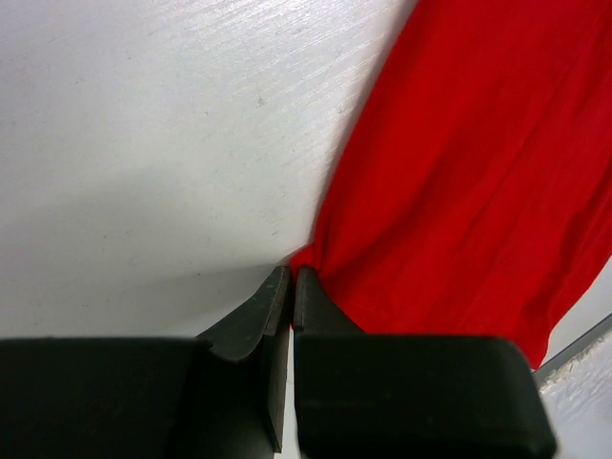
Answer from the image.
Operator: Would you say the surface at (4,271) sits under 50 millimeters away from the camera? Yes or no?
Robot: No
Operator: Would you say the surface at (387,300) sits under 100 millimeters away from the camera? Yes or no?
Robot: No
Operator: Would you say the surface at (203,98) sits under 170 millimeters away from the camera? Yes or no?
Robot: Yes
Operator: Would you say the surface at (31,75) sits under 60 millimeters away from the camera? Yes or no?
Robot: No
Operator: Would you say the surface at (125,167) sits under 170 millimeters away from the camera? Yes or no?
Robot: Yes
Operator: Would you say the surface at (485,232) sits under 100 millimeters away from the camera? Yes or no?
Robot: No
